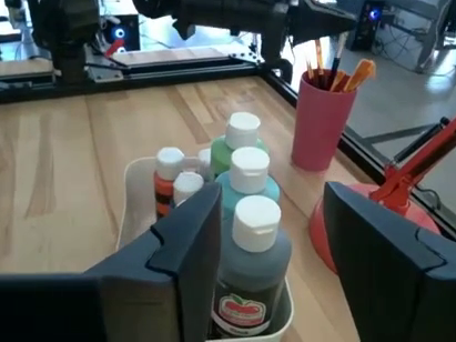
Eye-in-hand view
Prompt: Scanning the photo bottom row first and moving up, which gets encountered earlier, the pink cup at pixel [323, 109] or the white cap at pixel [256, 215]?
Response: the white cap

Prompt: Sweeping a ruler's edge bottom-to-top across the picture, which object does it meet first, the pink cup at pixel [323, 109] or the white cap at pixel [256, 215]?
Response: the white cap

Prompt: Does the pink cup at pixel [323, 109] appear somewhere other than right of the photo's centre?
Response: no

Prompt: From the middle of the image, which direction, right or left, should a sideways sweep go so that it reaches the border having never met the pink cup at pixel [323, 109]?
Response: left

